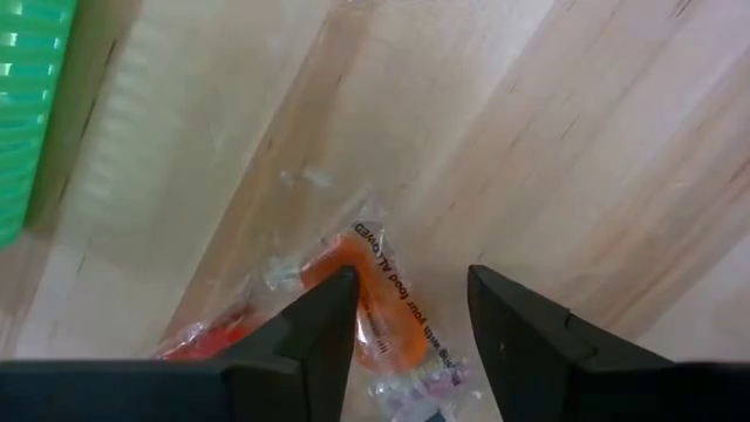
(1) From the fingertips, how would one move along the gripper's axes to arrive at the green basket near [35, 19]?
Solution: 8.9 cm to the left, 6.8 cm up and 0.0 cm back
